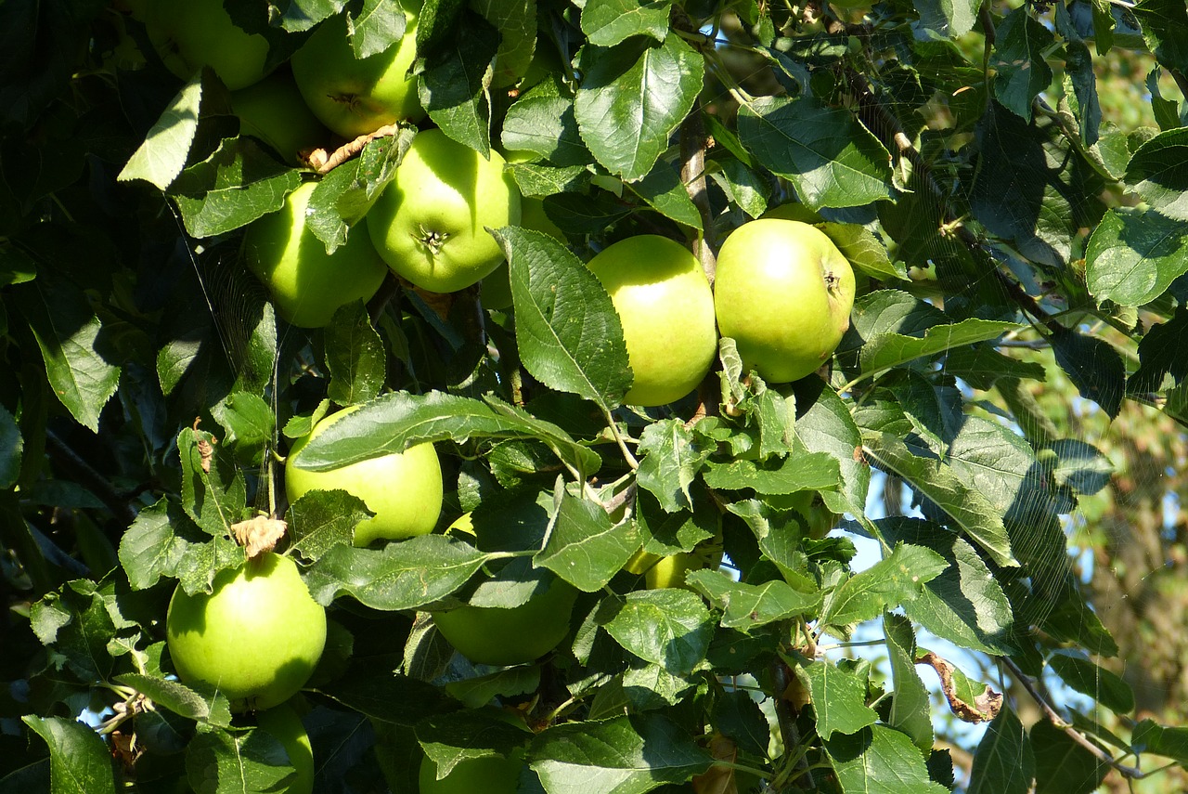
- How far back from the lens is the dark green leaf at pixel (563, 319)?
(1) 907 mm
(2) 427 mm
(3) 623 mm
- (3)
- is the camera less than 300 mm away from the small unripe apple at pixel (660, 315)
(1) Yes
(2) No
- (2)
- What depth would a depth sensor at the camera report for the green leaf at pixel (432, 424)?
(1) 576 mm
(2) 1000 mm
- (1)
- How far back from the lens is the spot at (647, 75)?
(1) 140 mm
(2) 297 mm
(3) 633 mm
- (3)
- In this picture, how far from the camera is the spot at (515, 17)?
(1) 1368 mm
(2) 5897 mm
(3) 2840 mm
(4) 659 mm
- (4)
- So how far away from us is the spot at (443, 16) in this picture?
(1) 1339 mm
(2) 641 mm
- (2)
